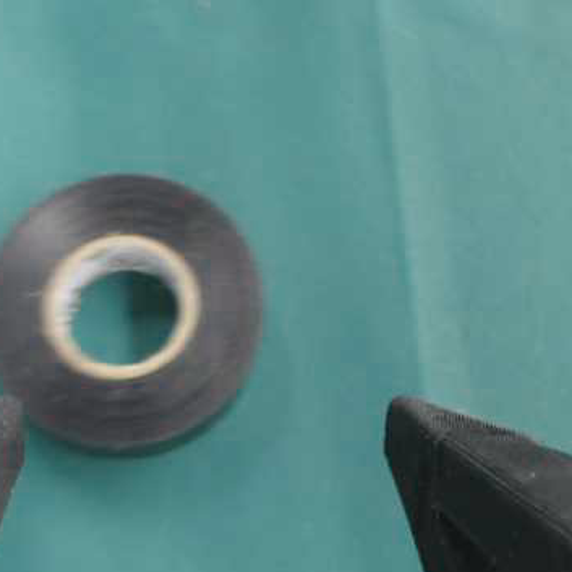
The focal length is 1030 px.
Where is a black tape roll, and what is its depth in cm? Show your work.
Pixel: (107, 226)
Edges: (122, 175), (122, 449)
Size in the image = 449 - 175 = 274 px
Physical size: about 7.0 cm
Depth = focal length * physical size / size in the image = 1030 * 7.0 / 274 = 26.3 cm
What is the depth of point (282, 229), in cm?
27.6
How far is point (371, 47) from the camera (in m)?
0.29
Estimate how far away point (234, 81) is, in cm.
28.8
